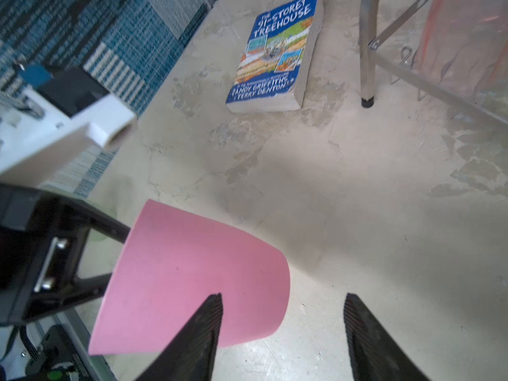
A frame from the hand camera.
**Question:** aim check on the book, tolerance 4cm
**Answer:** no

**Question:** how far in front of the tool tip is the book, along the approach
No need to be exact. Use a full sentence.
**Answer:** The forward distance from the fingertips along the gripper's pointing direction to the book is 30cm.

